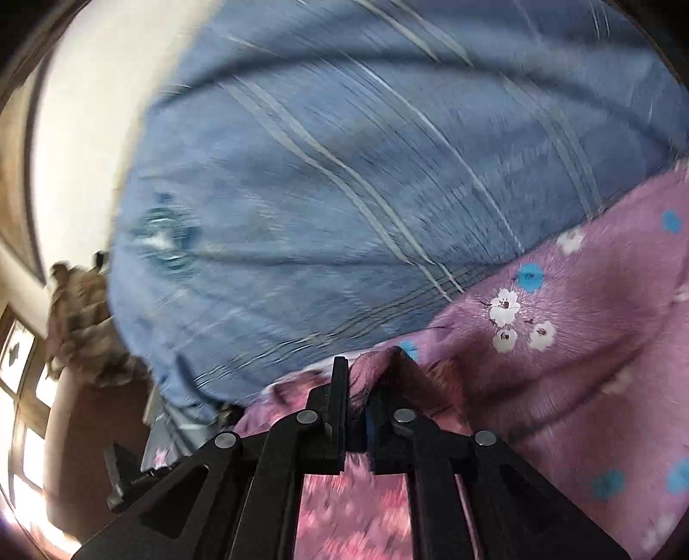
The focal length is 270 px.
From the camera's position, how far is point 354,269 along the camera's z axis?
0.741 feet

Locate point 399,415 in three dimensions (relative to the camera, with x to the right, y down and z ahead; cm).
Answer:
(1.6, 3.9, 7.8)

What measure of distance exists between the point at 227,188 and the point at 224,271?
0.306 feet

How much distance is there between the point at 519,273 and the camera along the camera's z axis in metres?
0.17

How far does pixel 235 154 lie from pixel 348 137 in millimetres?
103

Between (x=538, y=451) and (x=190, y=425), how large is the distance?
0.65 metres

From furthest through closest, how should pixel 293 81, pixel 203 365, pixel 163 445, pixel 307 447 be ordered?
pixel 163 445 > pixel 203 365 > pixel 293 81 > pixel 307 447

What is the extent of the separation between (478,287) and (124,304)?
0.61m

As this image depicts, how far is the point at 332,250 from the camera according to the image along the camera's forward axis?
0.22 metres

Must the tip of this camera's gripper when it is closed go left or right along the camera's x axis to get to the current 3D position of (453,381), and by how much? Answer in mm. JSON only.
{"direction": "right", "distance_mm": 74}

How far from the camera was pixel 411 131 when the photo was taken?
0.15m

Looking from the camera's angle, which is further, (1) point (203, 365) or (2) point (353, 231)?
(1) point (203, 365)

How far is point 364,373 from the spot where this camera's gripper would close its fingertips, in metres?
0.03

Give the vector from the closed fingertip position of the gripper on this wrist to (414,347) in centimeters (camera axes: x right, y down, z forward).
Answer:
(5.8, 1.1, 10.4)

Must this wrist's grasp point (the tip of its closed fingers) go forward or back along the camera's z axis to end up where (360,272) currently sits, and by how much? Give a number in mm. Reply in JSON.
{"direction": "forward", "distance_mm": 97}

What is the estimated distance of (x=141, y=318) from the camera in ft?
1.33

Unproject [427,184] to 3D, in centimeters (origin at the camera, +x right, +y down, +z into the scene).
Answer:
(5.5, -7.9, 17.2)

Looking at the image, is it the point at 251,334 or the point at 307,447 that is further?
the point at 251,334

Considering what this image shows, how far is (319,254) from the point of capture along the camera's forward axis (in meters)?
0.22

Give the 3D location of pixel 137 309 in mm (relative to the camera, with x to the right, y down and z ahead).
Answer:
(-406, 27, 387)

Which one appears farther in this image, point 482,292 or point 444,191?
point 482,292

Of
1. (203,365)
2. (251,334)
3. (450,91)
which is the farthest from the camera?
(203,365)

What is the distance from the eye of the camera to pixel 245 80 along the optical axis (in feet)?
0.51

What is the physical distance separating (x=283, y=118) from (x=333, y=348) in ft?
0.76

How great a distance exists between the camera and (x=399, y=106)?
144 mm

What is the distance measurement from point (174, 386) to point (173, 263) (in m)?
0.35

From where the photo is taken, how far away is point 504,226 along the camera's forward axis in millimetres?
170
